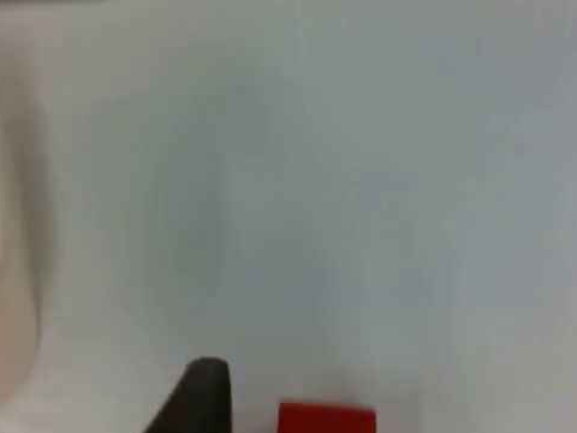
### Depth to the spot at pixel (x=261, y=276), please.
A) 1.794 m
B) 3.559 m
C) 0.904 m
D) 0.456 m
D

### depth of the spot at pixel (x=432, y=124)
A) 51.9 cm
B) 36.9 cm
A

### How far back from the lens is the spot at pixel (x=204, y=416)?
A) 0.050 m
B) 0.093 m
B

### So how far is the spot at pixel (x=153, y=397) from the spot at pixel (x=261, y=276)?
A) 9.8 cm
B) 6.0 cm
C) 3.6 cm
A

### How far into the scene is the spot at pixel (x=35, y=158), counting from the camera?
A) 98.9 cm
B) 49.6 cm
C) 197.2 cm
B

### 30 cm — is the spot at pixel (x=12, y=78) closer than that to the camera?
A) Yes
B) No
B

